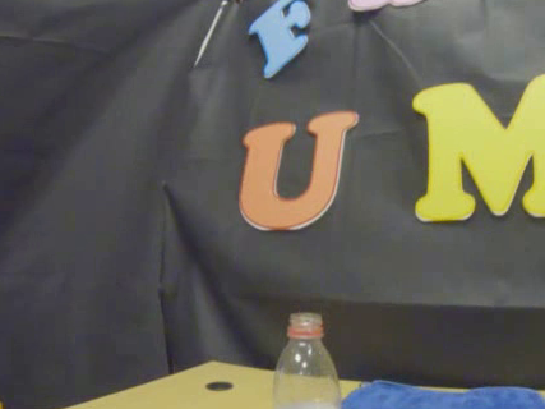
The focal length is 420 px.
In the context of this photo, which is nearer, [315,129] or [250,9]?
[315,129]

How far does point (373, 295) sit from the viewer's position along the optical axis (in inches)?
29.50

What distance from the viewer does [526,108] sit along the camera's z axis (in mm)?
624

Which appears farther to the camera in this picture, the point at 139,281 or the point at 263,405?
the point at 139,281

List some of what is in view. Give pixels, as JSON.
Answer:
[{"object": "water bottle", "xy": [309, 408]}]

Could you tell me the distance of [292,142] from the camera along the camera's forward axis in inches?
38.84

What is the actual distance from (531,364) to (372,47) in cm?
86.8

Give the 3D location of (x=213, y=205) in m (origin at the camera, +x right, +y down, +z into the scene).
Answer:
(-0.153, -0.002, 1.055)

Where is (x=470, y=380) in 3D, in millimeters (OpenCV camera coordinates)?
(341, 360, 606)

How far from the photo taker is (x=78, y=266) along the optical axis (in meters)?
0.961

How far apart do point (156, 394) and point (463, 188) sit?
0.738m

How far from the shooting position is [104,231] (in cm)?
103.0

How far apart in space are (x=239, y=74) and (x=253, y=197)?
1.577 ft

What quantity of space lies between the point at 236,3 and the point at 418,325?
4.570ft

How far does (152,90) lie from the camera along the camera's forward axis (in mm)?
1202

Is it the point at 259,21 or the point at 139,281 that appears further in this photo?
the point at 259,21

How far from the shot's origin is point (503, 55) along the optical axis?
68.0 cm

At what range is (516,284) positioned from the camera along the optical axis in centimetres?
57.8
